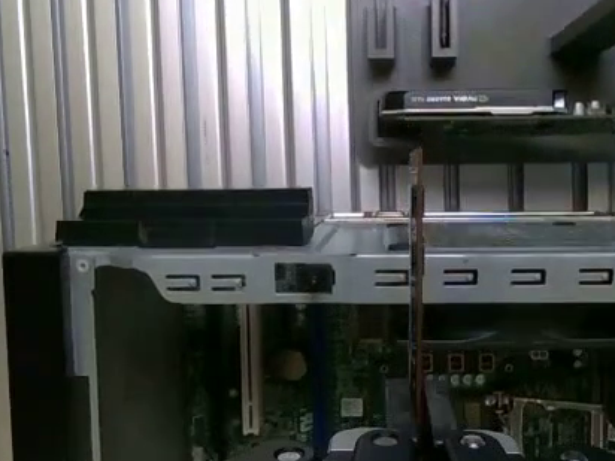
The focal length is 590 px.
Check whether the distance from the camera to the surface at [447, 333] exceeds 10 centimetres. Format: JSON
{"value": true}
